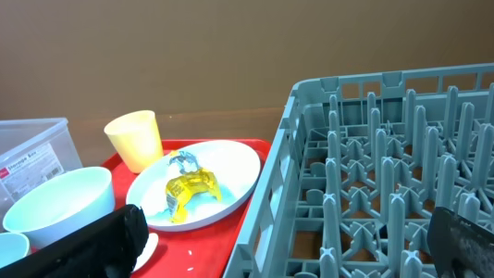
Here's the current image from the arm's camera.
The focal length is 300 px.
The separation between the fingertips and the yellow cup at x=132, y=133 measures 41.4 centimeters.
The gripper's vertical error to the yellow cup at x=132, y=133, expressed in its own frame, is 14.4 centimeters down.
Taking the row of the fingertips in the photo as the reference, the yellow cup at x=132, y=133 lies above it.
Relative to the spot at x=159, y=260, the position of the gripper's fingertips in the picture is higher.
